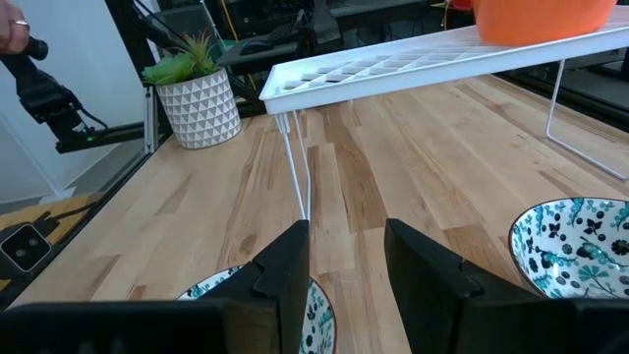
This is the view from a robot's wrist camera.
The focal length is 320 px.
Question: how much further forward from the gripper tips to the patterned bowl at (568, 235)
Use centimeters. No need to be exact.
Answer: 11 cm

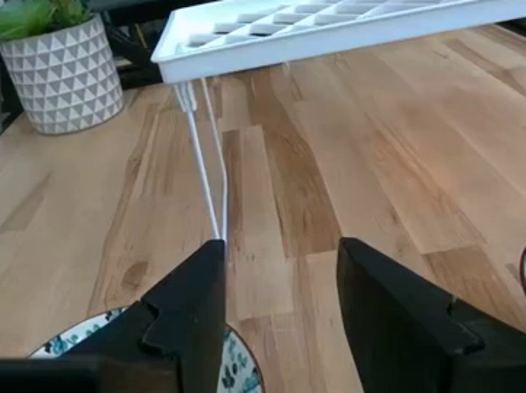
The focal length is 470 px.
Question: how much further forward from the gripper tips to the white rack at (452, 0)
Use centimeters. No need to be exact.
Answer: 19 cm

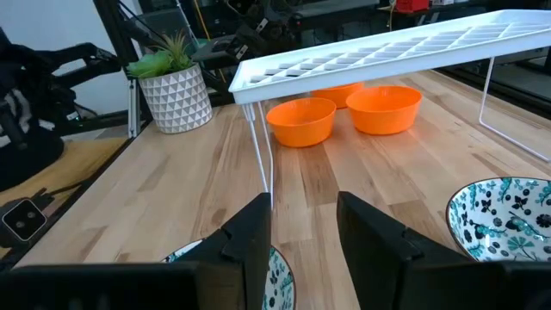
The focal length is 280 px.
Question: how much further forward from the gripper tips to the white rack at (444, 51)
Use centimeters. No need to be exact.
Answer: 17 cm

